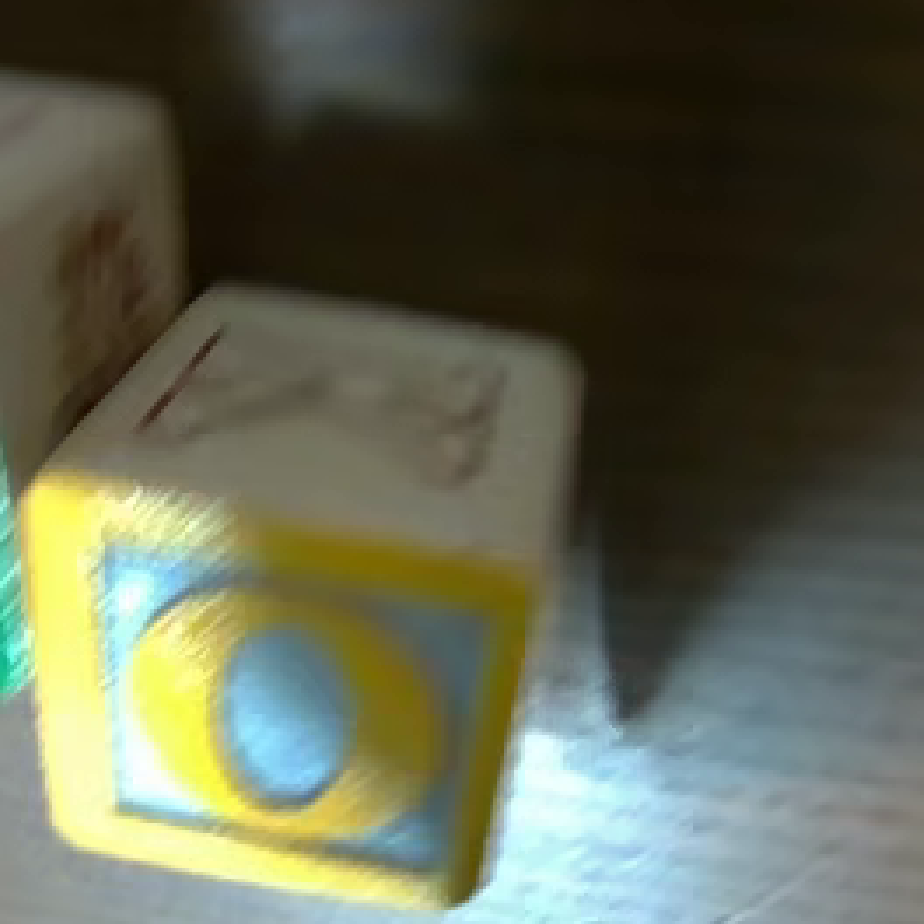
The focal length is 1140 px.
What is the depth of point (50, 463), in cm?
6.4
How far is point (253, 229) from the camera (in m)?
0.083
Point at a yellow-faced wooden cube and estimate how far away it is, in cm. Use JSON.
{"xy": [295, 509], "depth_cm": 6.2}
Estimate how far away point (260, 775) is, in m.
0.071
